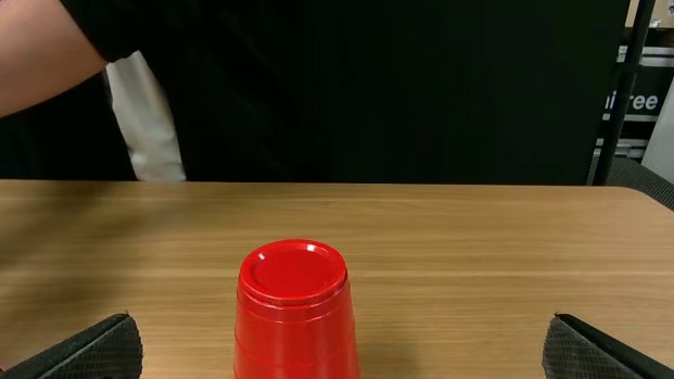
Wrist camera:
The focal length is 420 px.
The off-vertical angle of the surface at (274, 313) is 15 degrees.
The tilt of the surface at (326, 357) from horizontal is 81 degrees.
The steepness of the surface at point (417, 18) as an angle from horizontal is 89 degrees.
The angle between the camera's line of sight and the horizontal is 25 degrees.
